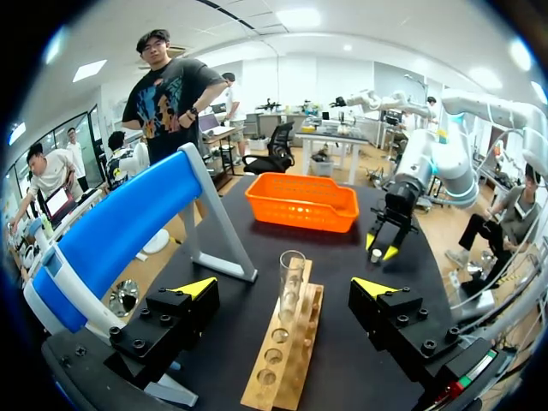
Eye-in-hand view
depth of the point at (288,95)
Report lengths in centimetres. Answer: 423.6 centimetres
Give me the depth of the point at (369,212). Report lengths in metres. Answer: 0.539 metres
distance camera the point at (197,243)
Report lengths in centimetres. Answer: 36.8 centimetres
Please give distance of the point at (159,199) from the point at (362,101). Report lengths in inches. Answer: 68.5 inches
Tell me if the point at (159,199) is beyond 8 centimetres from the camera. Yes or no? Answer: yes
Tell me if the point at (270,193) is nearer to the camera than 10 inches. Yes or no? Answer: no
